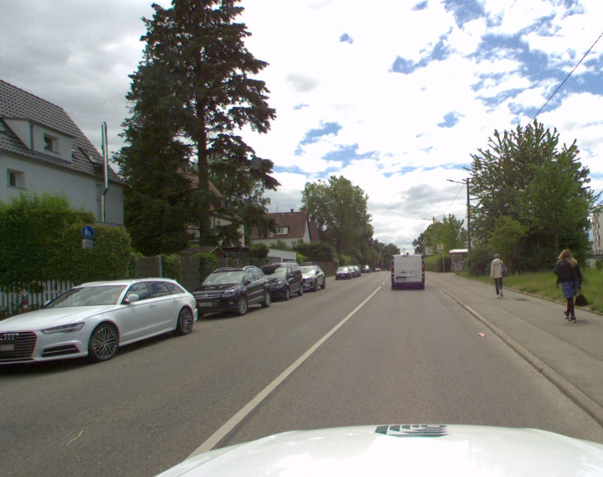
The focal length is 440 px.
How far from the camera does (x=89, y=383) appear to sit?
7263mm

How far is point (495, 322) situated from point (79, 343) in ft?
27.0

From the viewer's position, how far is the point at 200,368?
7.17 metres

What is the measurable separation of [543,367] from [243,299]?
1168 centimetres

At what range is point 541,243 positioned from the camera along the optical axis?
103 ft

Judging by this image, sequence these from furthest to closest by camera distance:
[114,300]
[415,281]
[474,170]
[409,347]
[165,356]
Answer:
[474,170]
[415,281]
[114,300]
[165,356]
[409,347]

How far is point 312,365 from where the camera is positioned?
655 centimetres

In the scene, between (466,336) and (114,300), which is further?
(114,300)

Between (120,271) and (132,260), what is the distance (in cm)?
146

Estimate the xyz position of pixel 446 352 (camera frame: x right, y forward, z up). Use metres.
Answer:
(2.43, 6.83, -1.86)

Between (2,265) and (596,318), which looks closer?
(596,318)

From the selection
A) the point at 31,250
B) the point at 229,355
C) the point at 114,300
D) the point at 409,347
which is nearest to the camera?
the point at 409,347

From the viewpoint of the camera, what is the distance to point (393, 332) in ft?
30.0

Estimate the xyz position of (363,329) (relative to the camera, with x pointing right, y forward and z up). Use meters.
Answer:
(1.45, 9.69, -2.02)

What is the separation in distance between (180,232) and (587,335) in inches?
1051

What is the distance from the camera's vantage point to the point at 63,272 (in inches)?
602

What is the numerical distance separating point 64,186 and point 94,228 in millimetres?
12824

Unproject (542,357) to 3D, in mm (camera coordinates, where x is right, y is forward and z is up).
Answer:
(3569, 5779, -1749)

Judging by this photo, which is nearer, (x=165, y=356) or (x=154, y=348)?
(x=165, y=356)

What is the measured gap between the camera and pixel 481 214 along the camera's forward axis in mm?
36824

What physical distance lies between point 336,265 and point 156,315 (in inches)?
2304

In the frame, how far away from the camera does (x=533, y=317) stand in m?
9.69

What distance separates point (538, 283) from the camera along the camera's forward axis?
1717 centimetres
